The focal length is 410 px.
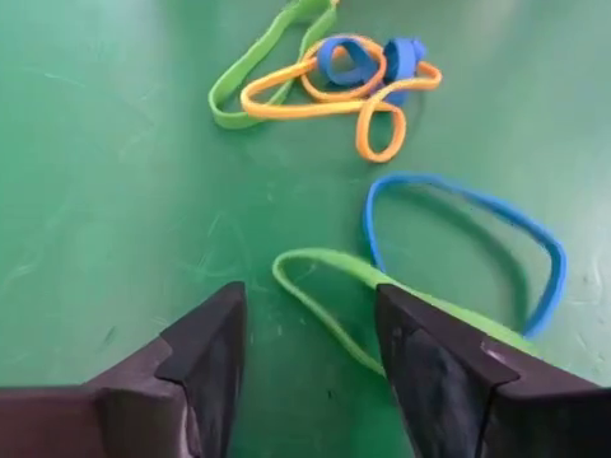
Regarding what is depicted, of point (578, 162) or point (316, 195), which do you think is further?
point (578, 162)

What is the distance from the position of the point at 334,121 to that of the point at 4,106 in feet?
0.366

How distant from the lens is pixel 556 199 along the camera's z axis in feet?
0.490

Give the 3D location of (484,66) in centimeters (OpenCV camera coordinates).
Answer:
(7.5, -6.8, 18.0)

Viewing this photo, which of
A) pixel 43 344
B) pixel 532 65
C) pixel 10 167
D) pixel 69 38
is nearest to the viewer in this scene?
pixel 43 344

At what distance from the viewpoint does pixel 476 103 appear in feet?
0.549

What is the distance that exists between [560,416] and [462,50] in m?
0.171

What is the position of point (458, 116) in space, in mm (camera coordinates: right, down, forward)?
(58, -43, 162)

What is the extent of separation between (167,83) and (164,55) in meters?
0.015

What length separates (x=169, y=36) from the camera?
0.157 m

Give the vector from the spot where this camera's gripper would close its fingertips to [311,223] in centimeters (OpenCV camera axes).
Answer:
(0.0, -2.2, 1.7)

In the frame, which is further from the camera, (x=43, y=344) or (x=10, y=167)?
(x=10, y=167)

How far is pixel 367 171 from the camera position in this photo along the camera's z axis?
14.1 centimetres

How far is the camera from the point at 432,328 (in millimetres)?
79

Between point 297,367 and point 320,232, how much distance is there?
0.133ft

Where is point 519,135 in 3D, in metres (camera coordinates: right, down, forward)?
(0.081, -0.035, 0.162)

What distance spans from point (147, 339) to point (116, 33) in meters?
0.120

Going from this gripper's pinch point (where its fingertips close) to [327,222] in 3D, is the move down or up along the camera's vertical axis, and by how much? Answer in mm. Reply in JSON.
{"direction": "up", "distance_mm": 22}

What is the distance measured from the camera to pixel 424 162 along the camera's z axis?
0.147m

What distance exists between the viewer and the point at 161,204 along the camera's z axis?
12.1cm

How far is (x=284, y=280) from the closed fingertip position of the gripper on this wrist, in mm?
11

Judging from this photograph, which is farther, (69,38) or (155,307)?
(69,38)

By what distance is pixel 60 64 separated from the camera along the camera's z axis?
5.56 inches

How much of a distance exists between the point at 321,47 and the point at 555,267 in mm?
105

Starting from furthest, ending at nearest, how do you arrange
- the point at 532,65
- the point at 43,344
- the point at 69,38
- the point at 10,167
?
the point at 532,65
the point at 69,38
the point at 10,167
the point at 43,344

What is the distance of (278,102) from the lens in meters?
0.145

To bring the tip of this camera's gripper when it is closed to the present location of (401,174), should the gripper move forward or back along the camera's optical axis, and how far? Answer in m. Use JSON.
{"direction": "forward", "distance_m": 0.030}
